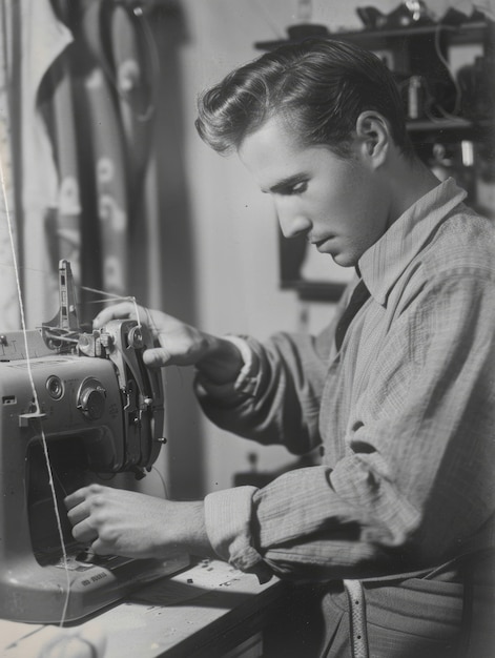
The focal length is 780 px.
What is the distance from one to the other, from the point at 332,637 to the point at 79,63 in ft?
3.53

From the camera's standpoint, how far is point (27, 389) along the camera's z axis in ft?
3.43

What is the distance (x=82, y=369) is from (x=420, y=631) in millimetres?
585

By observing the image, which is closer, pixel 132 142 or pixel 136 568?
pixel 136 568

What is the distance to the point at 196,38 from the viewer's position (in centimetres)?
117

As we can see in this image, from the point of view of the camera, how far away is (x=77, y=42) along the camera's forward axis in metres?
1.42

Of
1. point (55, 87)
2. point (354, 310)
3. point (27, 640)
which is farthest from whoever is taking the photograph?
point (55, 87)

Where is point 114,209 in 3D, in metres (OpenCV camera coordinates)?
(-0.25, -0.23, 1.47)

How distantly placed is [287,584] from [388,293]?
1.54ft

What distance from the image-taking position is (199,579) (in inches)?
46.3

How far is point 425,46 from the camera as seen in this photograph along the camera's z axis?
3.45ft

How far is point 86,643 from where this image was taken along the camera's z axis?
1.05 m

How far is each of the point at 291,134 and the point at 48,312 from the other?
0.48 metres

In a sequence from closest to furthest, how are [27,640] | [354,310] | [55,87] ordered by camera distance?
1. [27,640]
2. [354,310]
3. [55,87]

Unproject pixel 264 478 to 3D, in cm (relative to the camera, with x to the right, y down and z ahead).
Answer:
(3, 26, 136)

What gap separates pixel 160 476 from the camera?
1.26 m

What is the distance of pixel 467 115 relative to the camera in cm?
103

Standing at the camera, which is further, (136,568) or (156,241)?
(156,241)

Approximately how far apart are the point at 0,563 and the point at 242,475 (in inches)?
16.5

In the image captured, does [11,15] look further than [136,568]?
Yes

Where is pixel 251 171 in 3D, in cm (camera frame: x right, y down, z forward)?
(1, -23, 112)

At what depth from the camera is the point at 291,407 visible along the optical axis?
1.37 m

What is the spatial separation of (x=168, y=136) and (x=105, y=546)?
25.9 inches
